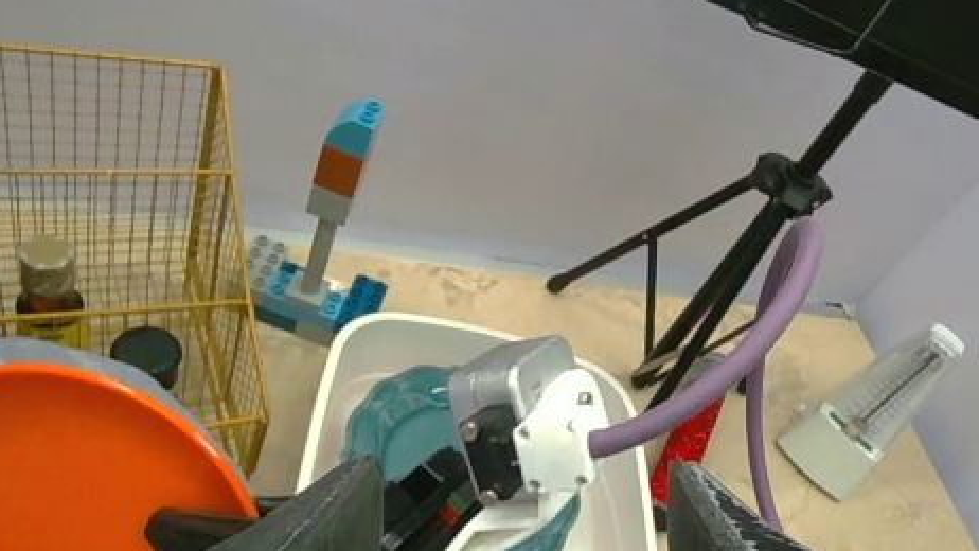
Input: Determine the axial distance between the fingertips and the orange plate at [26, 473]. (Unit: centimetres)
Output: 8.7 cm along the approach axis.
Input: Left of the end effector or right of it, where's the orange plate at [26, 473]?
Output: Left!
